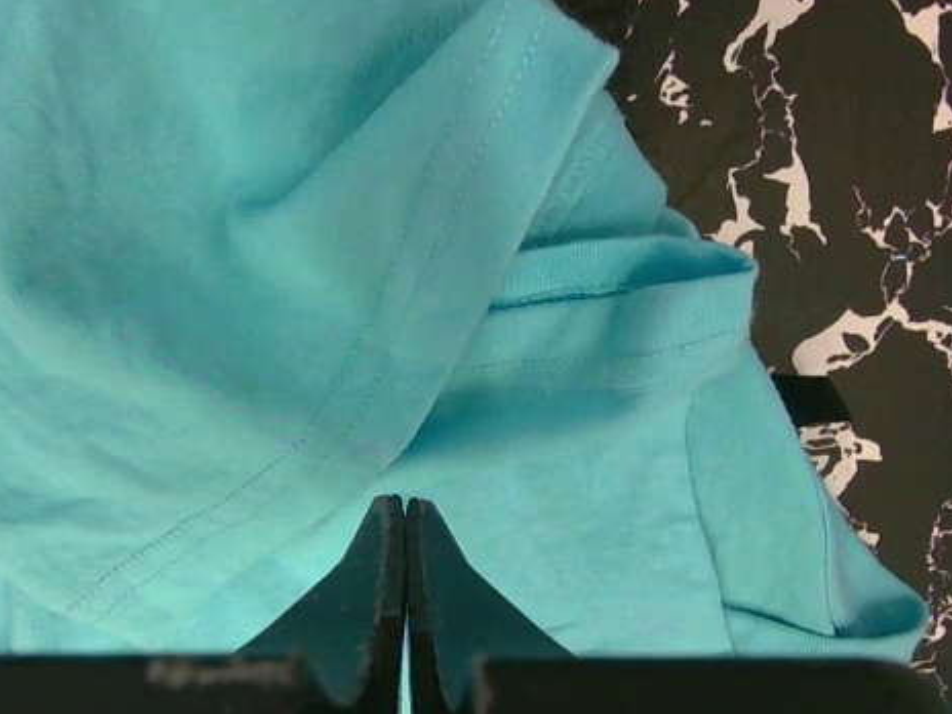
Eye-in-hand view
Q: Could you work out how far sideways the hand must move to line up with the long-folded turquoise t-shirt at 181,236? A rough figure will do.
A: Probably 0.04 metres to the left.
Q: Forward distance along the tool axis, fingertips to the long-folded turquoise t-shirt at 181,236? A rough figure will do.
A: About 0.04 metres, forward only.
